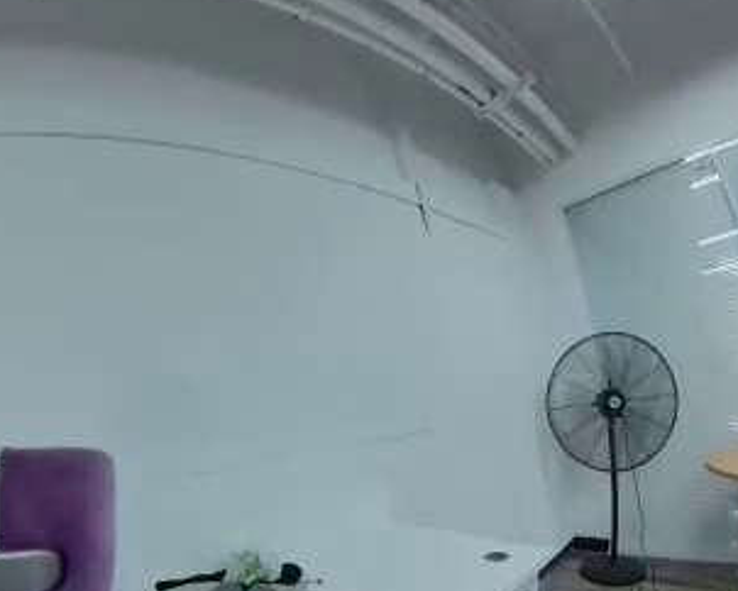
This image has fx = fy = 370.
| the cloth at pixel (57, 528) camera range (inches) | 4.5 |
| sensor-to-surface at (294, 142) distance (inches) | 61.6 |
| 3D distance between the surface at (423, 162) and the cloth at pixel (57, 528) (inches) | 90.9 |
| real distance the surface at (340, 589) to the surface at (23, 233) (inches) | 49.6 |
